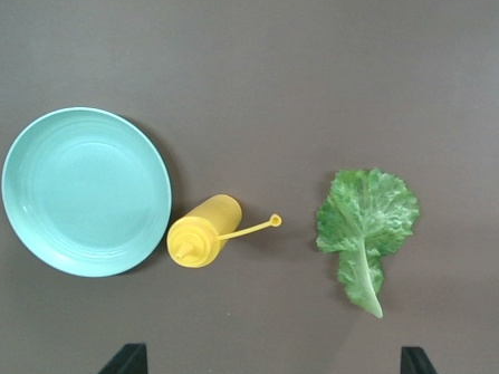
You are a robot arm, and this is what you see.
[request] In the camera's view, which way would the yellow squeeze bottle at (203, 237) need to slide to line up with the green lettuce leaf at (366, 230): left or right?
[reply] Right.
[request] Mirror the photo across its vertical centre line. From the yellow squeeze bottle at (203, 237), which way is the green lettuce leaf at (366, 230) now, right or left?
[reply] Left.
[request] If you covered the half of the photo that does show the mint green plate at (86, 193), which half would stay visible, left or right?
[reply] Right.
